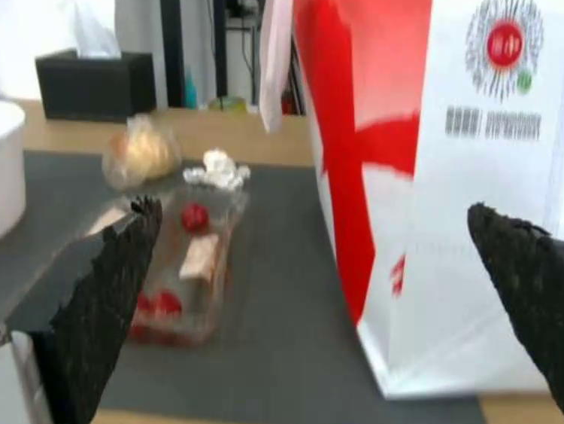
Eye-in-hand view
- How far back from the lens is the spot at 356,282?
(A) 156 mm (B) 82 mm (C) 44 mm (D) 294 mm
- (D)
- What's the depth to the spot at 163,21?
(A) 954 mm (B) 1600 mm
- (A)
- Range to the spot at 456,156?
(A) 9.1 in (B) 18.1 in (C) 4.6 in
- (A)
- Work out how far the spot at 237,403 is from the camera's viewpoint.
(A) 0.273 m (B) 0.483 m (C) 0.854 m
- (A)
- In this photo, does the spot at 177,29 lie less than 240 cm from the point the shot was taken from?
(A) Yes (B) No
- (A)
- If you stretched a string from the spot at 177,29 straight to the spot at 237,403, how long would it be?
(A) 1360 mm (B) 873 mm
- (B)
